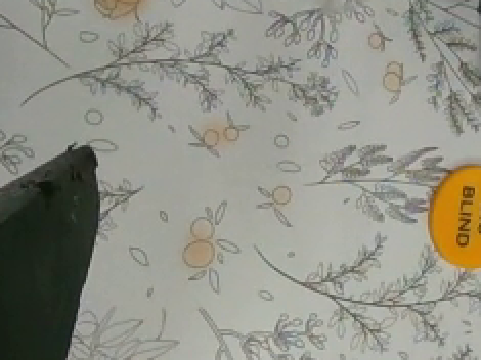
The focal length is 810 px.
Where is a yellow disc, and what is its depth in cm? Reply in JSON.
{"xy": [473, 215], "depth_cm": 38.2}
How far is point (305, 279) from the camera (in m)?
0.342
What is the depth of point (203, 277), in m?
0.321
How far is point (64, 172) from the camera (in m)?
0.130
